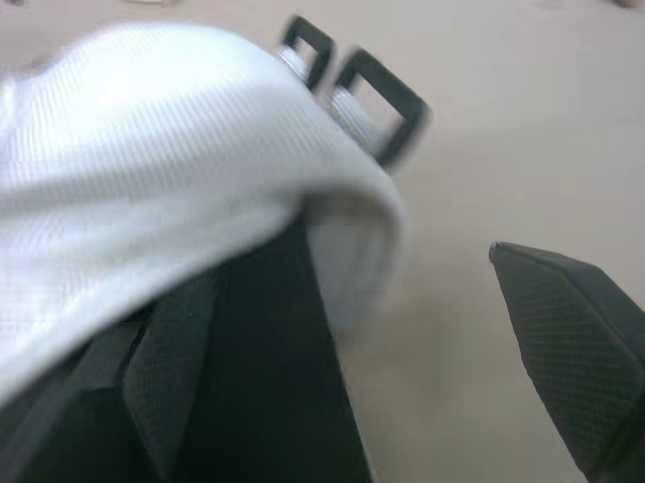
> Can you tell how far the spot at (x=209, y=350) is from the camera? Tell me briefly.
0.075 m.
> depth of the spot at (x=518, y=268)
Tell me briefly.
Maybe 0.088 m.
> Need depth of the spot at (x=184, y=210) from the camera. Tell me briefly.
The depth is 0.072 m.
